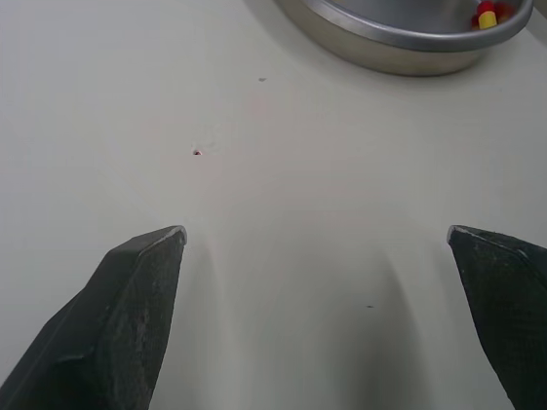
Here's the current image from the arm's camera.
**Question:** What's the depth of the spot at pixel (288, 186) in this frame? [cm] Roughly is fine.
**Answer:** 13

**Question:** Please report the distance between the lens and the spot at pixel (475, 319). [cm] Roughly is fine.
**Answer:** 9

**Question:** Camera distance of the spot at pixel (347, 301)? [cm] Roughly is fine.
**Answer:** 12

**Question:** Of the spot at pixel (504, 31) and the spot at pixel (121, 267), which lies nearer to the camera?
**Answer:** spot at pixel (121, 267)

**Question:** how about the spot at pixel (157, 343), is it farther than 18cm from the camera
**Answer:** no

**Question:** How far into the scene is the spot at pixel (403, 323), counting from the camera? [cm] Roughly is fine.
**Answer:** 11

